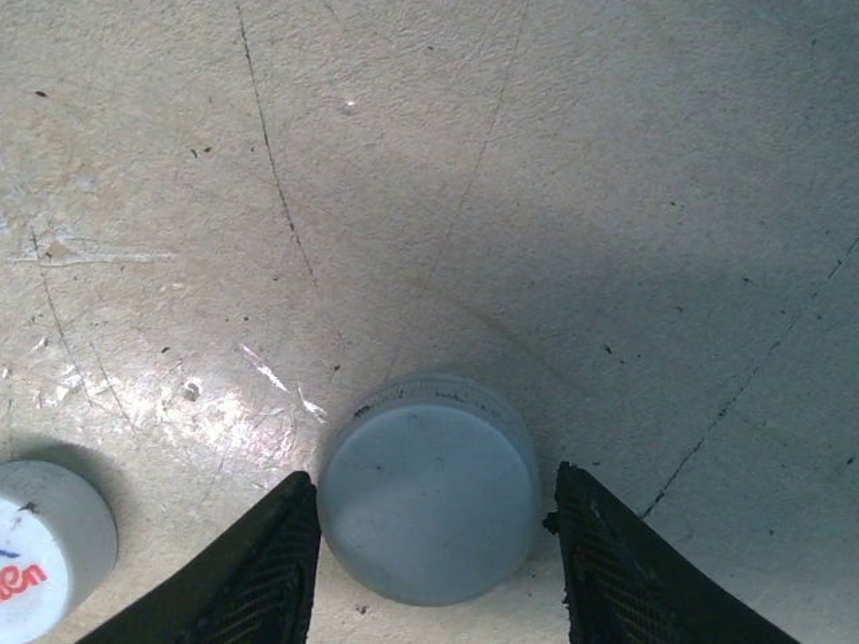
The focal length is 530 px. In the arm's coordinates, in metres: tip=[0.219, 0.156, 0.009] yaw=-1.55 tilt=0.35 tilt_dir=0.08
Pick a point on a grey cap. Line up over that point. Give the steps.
Grey cap: at (427, 485)
Spot straight below the gripper: (437, 498)
Error right in the picture ≈ -0.002 m
Error up in the picture ≈ 0.008 m
Picture right, in the arm's axes = (cos(yaw), sin(yaw)) = (cos(-1.55), sin(-1.55)) = (0.021, -1.000)
Picture up, in the arm's axes = (-sin(yaw), cos(yaw)) = (1.000, 0.021)
Move = error right · picture right + error up · picture up = -0.002 · (0.021, -1.000) + 0.008 · (1.000, 0.021) = (0.008, 0.002) m
New position = tip + move = (0.219, 0.156) + (0.008, 0.002) = (0.227, 0.158) m
Distance to move = √(0.008² + 0.002²) = 0.008 m
Already lined up (within 0.02 m)? 0.008 < 0.02, so yes
